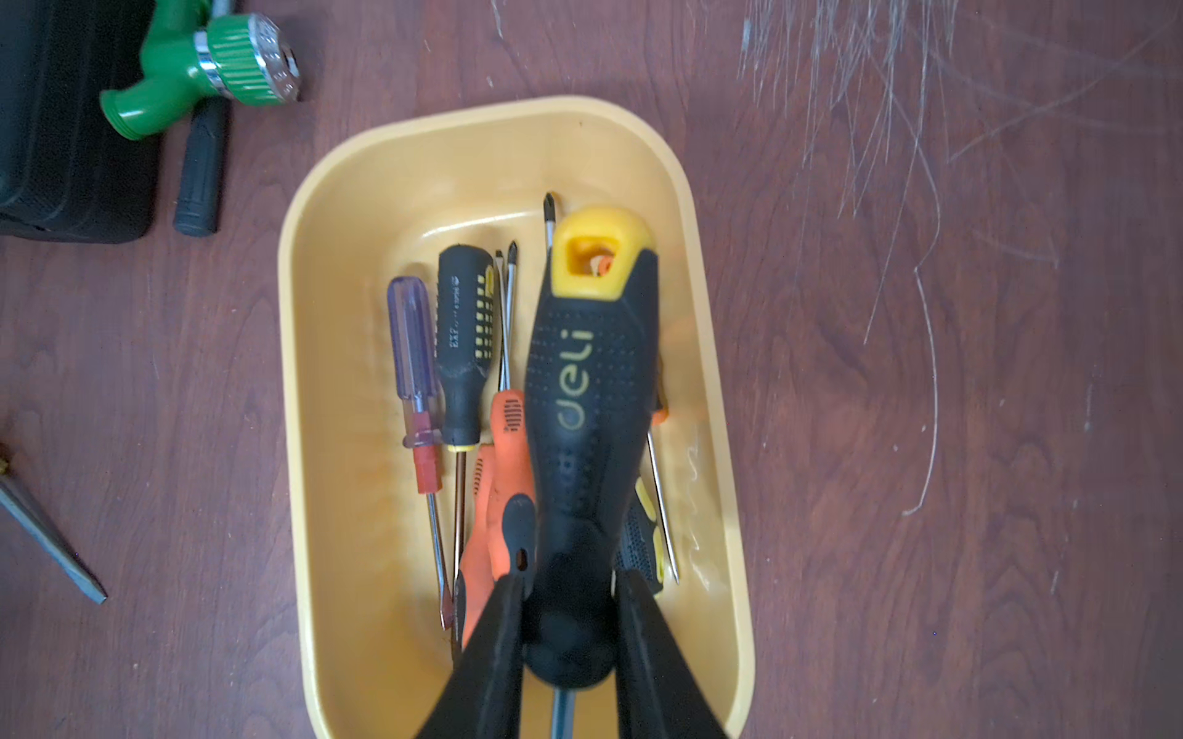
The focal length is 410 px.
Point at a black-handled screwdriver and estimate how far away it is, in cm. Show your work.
Location: (593, 342)
Edges: (530, 444), (642, 451)
Span in the image = √((642 - 530)² + (451 - 444)²) = 112 px
Real span ≈ 2.4 cm
Depth = focal length × real span / span in the image = 410 × 2.4 / 112 = 8.8 cm
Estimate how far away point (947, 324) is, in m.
0.208
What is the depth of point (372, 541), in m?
0.186
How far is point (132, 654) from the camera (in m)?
0.225
